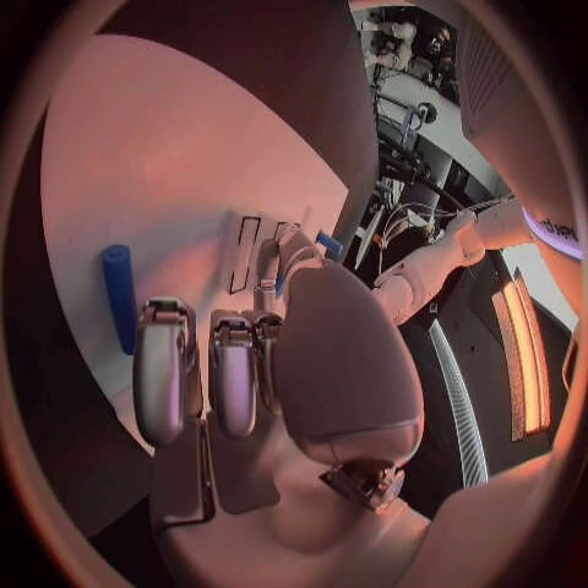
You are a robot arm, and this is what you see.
<question>Farther one, point (184, 248) or point (358, 163)?</question>
<answer>point (358, 163)</answer>
<question>Depth to point (403, 288), please. (Unit: inches)</question>
<answer>approx. 13.3 inches</answer>
<question>Guess how far point (266, 139) is from the lens. (Unit: inches)</question>
<answer>approx. 4.0 inches</answer>
